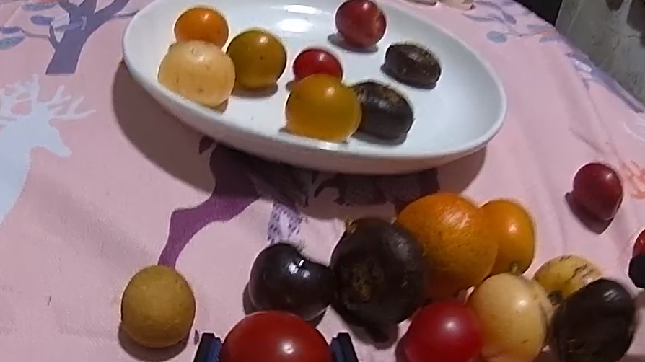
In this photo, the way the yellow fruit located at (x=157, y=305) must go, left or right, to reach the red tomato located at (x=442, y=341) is right.
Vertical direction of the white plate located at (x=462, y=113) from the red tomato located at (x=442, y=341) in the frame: up
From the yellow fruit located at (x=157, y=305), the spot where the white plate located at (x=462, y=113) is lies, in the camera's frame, 0.166 m right, 0.107 m up and 0.128 m forward.
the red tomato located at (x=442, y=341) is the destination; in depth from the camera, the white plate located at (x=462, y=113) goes closer
